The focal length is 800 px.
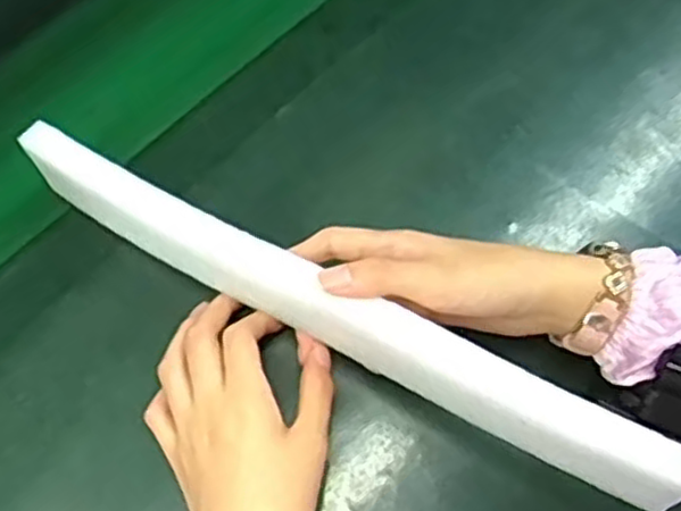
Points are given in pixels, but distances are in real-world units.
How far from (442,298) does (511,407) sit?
0.061 m

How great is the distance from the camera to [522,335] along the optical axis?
430 mm

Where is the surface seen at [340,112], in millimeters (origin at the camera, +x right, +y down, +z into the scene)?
(0, -90, 508)

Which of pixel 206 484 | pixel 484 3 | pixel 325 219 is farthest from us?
pixel 484 3

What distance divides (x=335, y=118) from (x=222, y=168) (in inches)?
3.07

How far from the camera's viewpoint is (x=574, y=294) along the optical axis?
0.395m

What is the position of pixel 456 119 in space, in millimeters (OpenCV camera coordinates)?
(73, -85, 504)

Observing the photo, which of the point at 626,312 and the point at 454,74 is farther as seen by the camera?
the point at 454,74

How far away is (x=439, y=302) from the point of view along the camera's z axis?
15.14 inches

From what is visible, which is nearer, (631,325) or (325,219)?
(631,325)

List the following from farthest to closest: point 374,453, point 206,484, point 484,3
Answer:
point 484,3, point 374,453, point 206,484

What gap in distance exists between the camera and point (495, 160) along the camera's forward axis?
0.497m

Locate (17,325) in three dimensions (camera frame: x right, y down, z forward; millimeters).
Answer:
(-185, 40, 458)

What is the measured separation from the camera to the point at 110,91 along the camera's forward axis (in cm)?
52.6

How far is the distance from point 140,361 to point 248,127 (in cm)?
16.1

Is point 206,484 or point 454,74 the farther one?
point 454,74

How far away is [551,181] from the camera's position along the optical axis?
1.613 feet

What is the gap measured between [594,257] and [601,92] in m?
0.147

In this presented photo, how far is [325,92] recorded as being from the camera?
1.693 feet

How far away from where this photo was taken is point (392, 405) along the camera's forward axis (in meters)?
0.440

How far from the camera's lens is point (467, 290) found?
383mm

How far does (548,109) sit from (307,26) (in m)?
0.167

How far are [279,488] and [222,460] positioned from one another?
0.032m
